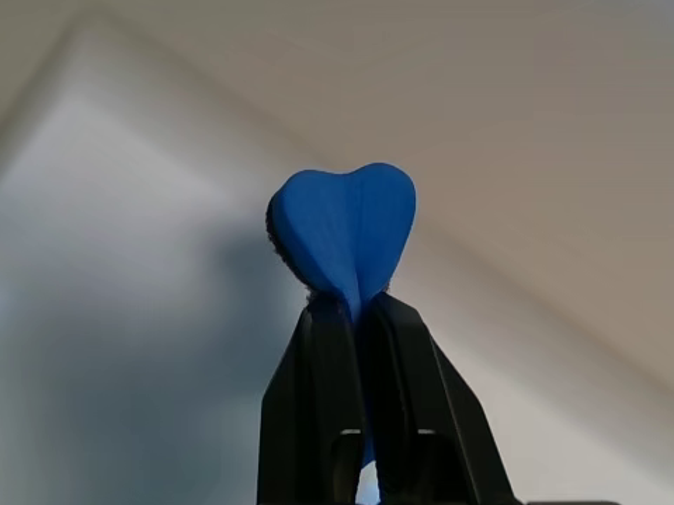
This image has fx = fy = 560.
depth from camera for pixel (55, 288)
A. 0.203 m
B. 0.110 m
A.
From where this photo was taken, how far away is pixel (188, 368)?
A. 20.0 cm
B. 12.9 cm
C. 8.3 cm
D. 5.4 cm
A.
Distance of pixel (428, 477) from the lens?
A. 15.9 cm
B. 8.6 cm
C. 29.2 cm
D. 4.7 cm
B.
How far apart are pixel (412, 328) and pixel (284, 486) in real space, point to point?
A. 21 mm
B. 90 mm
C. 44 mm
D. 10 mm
C.
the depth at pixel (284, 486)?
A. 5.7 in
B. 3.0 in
B.
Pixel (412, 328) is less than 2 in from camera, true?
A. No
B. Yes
A.
